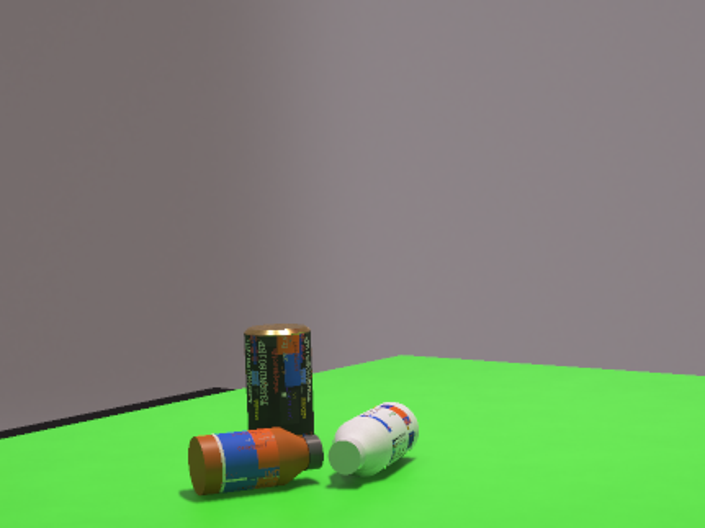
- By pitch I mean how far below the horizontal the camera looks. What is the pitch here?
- approximately 3 degrees
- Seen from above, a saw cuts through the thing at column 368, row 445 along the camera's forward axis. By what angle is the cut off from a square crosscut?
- approximately 70 degrees
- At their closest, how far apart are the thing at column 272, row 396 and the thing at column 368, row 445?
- approximately 2.5 inches
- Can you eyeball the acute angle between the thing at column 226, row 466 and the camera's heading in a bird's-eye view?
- approximately 66 degrees
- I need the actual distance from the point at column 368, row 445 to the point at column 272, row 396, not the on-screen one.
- approximately 6.2 inches
